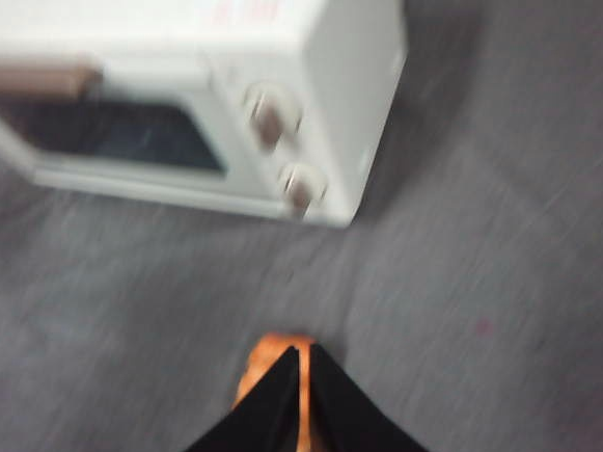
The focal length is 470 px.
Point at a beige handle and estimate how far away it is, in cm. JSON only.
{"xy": [50, 82], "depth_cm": 29.2}
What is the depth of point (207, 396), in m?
0.368
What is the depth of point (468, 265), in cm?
37.3
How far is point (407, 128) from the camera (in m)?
0.461
